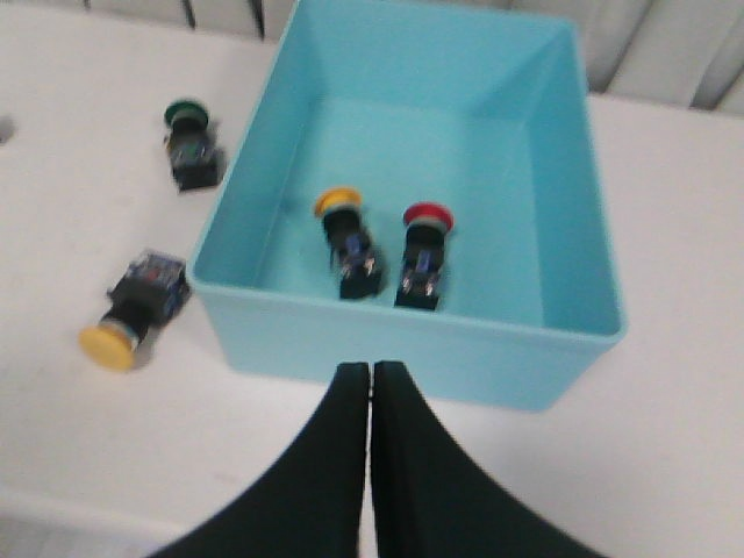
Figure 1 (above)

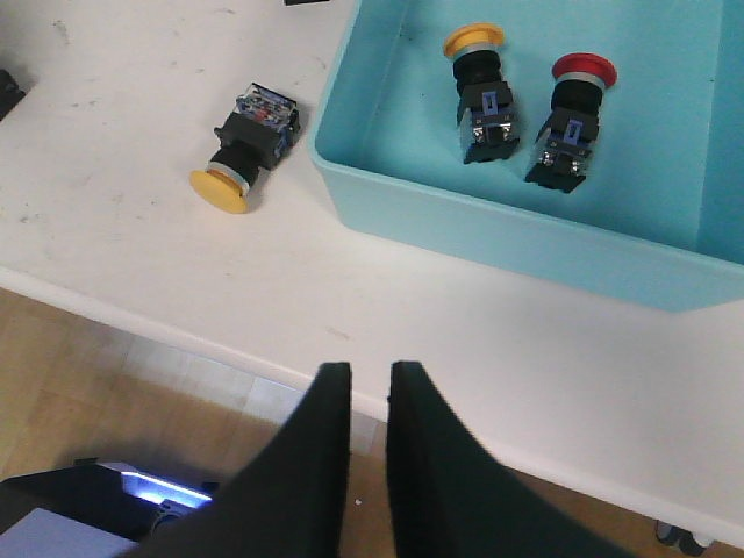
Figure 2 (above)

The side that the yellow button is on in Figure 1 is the left.
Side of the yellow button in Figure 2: left.
